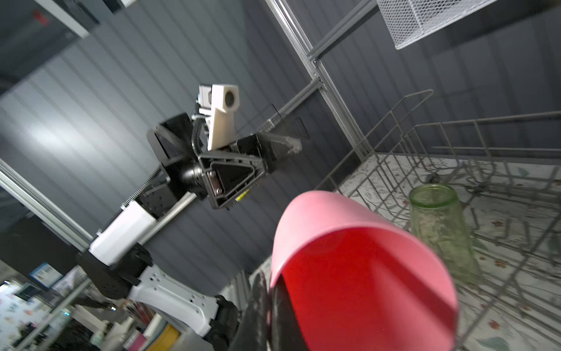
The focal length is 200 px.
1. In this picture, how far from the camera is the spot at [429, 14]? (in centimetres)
31.9 cm or so.
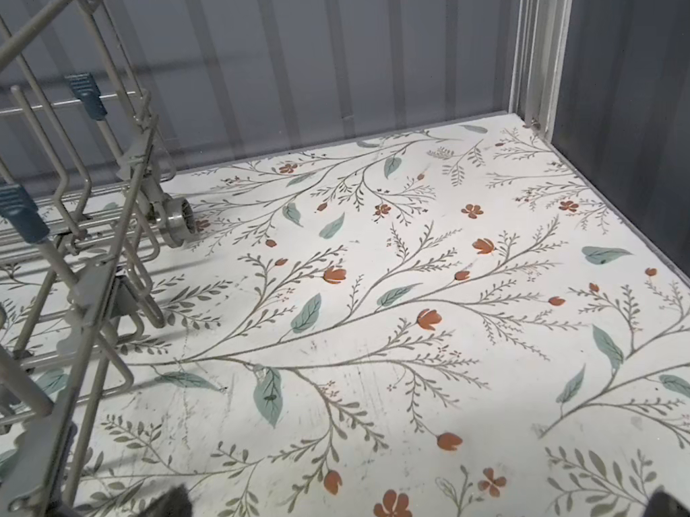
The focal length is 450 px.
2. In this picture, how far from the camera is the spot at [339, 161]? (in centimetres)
42.0 cm or so.
